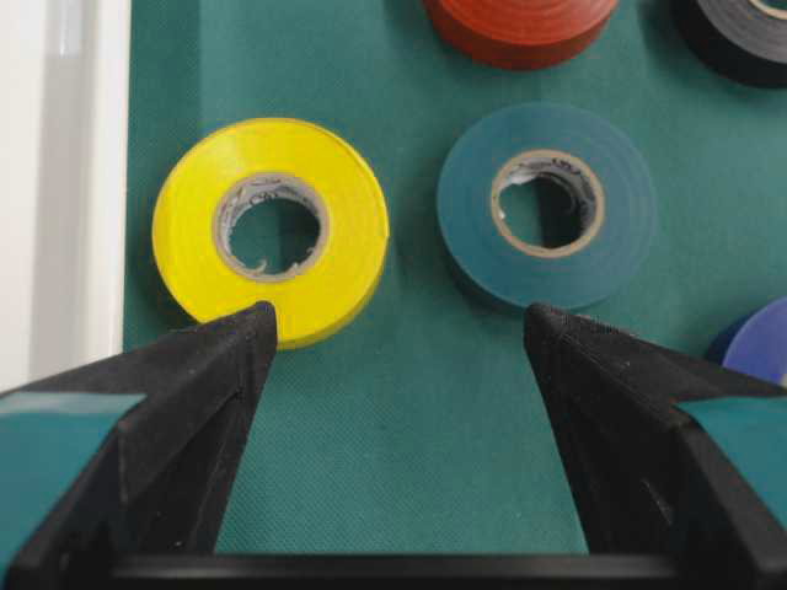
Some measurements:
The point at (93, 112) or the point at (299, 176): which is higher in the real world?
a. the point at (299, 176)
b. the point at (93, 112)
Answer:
b. the point at (93, 112)
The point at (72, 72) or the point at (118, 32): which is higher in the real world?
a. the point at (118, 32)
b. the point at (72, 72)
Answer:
a. the point at (118, 32)
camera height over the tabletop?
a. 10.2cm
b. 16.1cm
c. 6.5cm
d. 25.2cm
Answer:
d. 25.2cm
